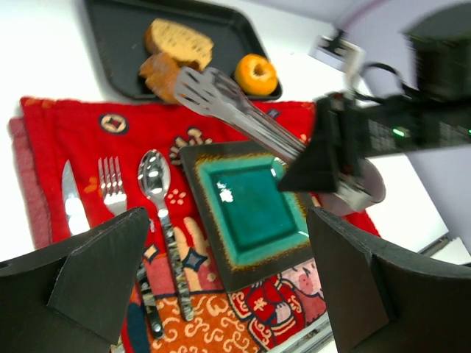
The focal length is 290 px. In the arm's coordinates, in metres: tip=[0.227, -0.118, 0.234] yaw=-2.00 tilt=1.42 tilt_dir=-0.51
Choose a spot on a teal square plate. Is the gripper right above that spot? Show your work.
Teal square plate: at (254, 222)
Going straight down, the gripper lands at: (138, 279)
Gap right in the image ≈ 0.152 m
Gap up in the image ≈ 0.094 m
Image right, in the arm's axes = (cos(yaw), sin(yaw)) = (cos(-2.00), sin(-2.00)) = (-0.416, -0.909)
Image up, in the arm's axes = (-sin(yaw), cos(yaw)) = (0.909, -0.416)
Move = gap right × image right + gap up × image up = 0.152 × (-0.416, -0.909) + 0.094 × (0.909, -0.416) = (0.022, -0.177) m
New position = tip + move = (0.227, -0.118) + (0.022, -0.177) = (0.249, -0.295) m
Distance to move = √(0.022² + (-0.177)²) = 0.178 m
Lined up (within 0.02 m)? 0.178 ≥ 0.02, so no
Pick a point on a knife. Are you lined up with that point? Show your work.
Knife: at (77, 222)
Going straight down, the gripper lands at: (138, 279)
Gap right in the image ≈ -0.074 m
Gap up in the image ≈ 0.054 m
Image right, in the arm's axes = (cos(yaw), sin(yaw)) = (cos(-2.00), sin(-2.00)) = (-0.416, -0.909)
Image up, in the arm's axes = (-sin(yaw), cos(yaw)) = (0.909, -0.416)
Move = gap right × image right + gap up × image up = -0.074 × (-0.416, -0.909) + 0.054 × (0.909, -0.416) = (0.080, 0.045) m
New position = tip + move = (0.227, -0.118) + (0.080, 0.045) = (0.307, -0.073) m
Distance to move = √(0.080² + 0.045²) = 0.092 m
Lined up (within 0.02 m)? 0.092 ≥ 0.02, so no
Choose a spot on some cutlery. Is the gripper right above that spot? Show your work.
Cutlery: at (154, 170)
Going straight down, the gripper lands at: (138, 279)
Gap right in the image ≈ -0.004 m
Gap up in the image ≈ 0.131 m
Image right, in the arm's axes = (cos(yaw), sin(yaw)) = (cos(-2.00), sin(-2.00)) = (-0.416, -0.909)
Image up, in the arm's axes = (-sin(yaw), cos(yaw)) = (0.909, -0.416)
Move = gap right × image right + gap up × image up = -0.004 × (-0.416, -0.909) + 0.131 × (0.909, -0.416) = (0.121, -0.051) m
New position = tip + move = (0.227, -0.118) + (0.121, -0.051) = (0.348, -0.169) m
Distance to move = √(0.121² + (-0.051)²) = 0.131 m
Lined up (within 0.02 m)? 0.131 ≥ 0.02, so no
